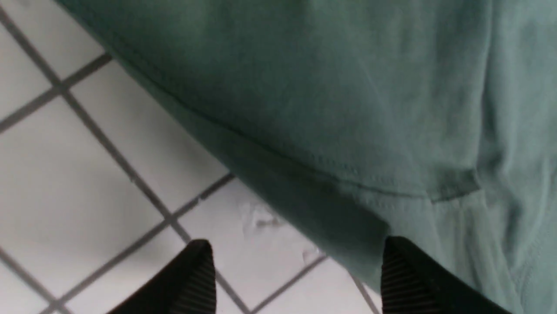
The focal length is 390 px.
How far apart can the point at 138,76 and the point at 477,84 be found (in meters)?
0.12

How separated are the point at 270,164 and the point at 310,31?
0.138ft

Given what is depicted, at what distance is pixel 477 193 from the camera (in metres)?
0.16

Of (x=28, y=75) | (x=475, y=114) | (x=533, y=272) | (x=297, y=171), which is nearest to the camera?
(x=28, y=75)

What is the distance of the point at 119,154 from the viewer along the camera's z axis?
0.11 meters

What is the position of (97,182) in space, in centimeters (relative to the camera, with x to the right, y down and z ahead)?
(-5.2, 0.5, 10.9)

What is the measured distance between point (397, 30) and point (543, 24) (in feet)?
0.21

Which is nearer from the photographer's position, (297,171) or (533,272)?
(297,171)

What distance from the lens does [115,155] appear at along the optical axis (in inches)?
4.30

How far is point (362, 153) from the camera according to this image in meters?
0.13

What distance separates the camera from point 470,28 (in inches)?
5.49

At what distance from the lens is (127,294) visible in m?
0.12

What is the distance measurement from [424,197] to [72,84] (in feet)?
0.39

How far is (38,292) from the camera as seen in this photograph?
111 mm

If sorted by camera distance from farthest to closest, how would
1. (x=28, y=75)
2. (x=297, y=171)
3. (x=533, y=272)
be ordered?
1. (x=533, y=272)
2. (x=297, y=171)
3. (x=28, y=75)

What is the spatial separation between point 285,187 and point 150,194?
41 millimetres

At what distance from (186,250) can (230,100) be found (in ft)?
0.15

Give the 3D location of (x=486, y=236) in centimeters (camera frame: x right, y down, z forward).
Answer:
(8.3, 3.0, 16.6)

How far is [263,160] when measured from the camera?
0.12 metres

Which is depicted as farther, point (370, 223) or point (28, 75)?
point (370, 223)

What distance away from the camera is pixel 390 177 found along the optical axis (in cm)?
13.8

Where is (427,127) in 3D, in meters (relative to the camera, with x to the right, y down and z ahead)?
(0.051, -0.013, 0.144)

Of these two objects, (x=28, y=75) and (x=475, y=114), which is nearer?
(x=28, y=75)
